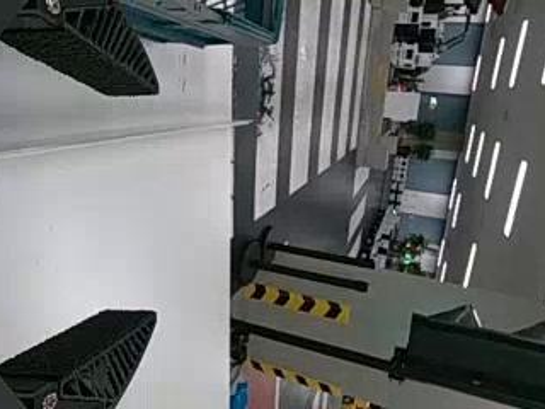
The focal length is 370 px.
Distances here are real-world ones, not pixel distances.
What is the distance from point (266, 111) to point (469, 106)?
13.745 meters

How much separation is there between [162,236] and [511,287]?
5.945 m

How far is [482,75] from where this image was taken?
11408 mm

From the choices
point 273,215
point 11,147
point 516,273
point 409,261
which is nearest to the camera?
point 11,147

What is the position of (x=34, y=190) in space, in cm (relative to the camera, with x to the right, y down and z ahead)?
(-22.0, -1.4, 35.6)

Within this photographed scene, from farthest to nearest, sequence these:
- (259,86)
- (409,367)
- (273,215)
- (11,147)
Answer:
(273,215)
(259,86)
(409,367)
(11,147)

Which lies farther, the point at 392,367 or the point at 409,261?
the point at 409,261

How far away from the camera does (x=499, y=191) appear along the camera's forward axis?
22.611 feet

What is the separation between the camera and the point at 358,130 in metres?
6.391

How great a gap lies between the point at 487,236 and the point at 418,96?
344.8 cm

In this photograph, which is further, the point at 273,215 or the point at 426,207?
the point at 426,207

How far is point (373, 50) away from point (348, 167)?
2227mm

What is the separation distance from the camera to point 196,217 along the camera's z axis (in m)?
0.614

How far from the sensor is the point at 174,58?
0.500m

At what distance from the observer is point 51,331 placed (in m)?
0.398

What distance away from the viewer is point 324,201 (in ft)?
15.808

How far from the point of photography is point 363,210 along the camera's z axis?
8.713m

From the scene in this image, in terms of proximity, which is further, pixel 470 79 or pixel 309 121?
pixel 470 79

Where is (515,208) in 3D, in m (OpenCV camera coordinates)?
(3.896, 0.068, 5.650)

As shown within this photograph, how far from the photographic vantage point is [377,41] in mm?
6436

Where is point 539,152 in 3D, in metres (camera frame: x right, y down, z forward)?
(3.815, -0.746, 5.002)

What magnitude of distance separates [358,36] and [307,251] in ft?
11.731

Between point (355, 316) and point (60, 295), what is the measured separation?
2.425 meters
